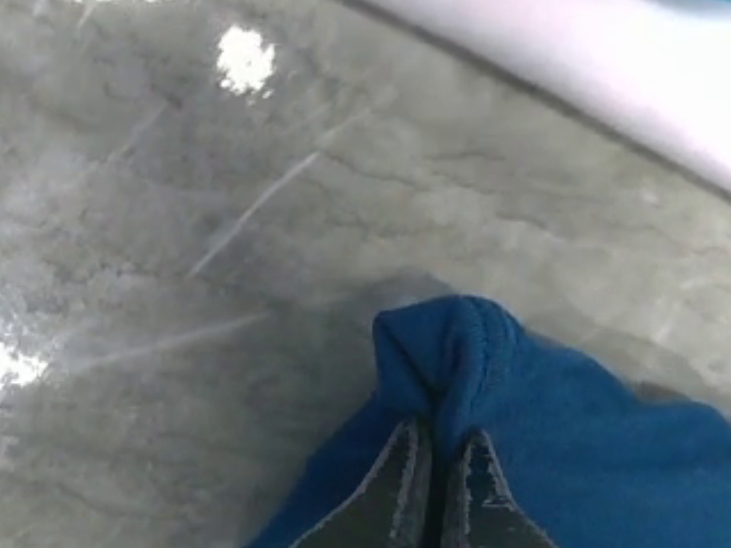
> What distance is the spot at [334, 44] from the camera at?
16.2cm
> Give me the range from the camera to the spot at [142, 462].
16.9cm
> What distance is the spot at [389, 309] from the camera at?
17.4cm
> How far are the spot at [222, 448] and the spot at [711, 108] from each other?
11.1cm
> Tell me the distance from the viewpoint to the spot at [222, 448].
17.2cm
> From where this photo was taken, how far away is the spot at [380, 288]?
17.3cm
